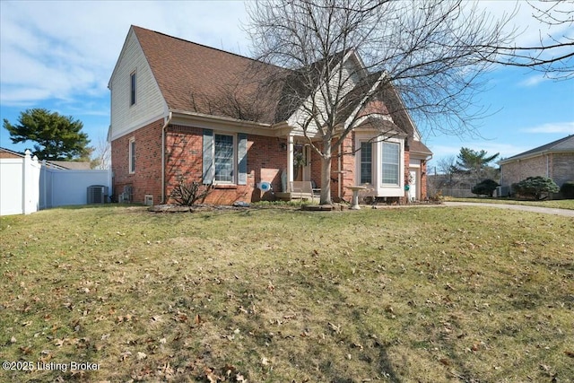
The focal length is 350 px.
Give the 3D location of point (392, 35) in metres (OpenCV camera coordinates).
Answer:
(3.01, -4.46, 9.88)

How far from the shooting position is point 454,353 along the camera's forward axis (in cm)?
368

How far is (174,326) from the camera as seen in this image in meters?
3.91

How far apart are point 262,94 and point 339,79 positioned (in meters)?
3.02

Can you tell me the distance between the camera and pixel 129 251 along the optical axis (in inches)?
249

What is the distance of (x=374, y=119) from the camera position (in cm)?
1302

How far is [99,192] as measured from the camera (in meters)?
17.1

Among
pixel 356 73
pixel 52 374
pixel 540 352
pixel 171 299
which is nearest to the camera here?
pixel 52 374

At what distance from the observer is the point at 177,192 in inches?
473

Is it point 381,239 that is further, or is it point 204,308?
point 381,239

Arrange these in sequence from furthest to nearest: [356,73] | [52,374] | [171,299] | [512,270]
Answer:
1. [356,73]
2. [512,270]
3. [171,299]
4. [52,374]

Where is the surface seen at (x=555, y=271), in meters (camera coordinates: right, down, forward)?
(4.50, 1.34, 5.80)

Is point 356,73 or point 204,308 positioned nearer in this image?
point 204,308

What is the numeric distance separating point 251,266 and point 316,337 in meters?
2.13

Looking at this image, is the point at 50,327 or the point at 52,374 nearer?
the point at 52,374

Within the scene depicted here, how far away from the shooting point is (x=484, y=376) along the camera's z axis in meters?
3.35

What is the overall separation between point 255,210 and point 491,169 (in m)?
44.0

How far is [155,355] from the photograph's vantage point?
3.41 m

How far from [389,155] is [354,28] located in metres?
6.66

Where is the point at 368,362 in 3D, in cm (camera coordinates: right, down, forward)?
(82, 173, 350)

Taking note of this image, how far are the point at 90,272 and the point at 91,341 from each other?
203cm

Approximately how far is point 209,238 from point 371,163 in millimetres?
9361

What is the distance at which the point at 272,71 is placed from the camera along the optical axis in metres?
11.2
